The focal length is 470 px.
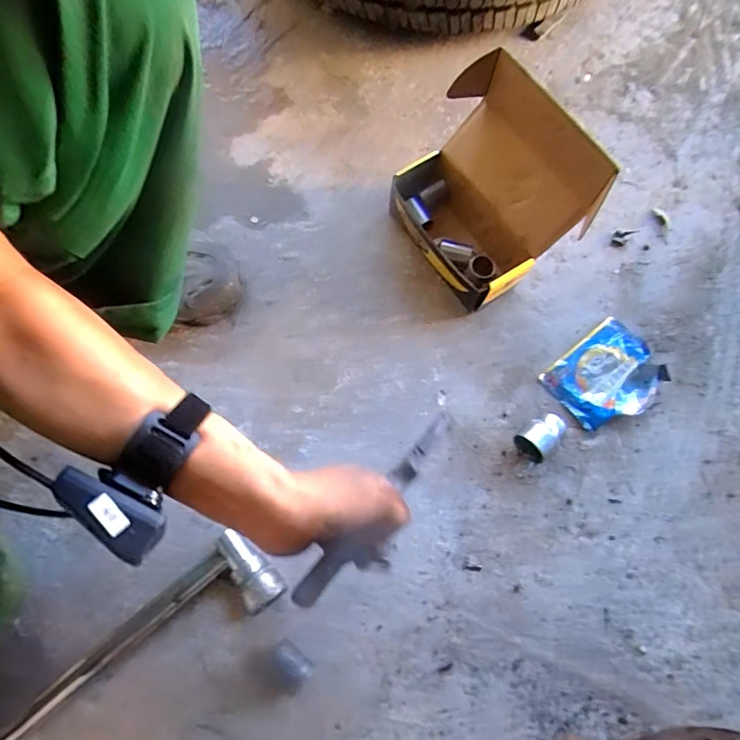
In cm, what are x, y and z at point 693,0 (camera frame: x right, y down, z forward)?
(47.6, -54.4, 69.8)

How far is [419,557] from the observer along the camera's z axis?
49.2cm

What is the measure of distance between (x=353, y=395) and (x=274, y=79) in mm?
445

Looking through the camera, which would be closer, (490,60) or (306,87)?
(490,60)

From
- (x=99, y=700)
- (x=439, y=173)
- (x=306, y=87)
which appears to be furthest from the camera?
(x=306, y=87)

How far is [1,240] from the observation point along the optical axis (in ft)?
0.855

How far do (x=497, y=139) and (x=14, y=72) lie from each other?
43.4 cm

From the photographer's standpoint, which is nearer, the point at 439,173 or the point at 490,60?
the point at 490,60

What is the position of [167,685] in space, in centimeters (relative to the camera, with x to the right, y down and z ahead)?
(-19.5, 30.4, 45.7)

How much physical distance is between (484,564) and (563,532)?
0.092 m

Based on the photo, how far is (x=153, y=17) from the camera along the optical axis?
0.216 meters

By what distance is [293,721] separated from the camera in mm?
453

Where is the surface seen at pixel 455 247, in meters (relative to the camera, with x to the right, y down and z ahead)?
(0.100, -0.144, 0.556)

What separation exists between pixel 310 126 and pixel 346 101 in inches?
2.53

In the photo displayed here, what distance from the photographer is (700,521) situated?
50.6 centimetres

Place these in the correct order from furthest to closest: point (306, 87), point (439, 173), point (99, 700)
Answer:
1. point (306, 87)
2. point (439, 173)
3. point (99, 700)

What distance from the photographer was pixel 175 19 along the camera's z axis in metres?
0.230

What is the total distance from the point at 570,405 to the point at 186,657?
18.72 inches

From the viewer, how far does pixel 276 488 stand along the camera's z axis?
31.7cm

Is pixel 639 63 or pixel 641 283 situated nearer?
pixel 641 283

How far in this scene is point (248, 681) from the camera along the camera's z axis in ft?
1.499

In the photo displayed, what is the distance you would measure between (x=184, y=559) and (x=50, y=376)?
0.913 ft

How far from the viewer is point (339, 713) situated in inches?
17.93
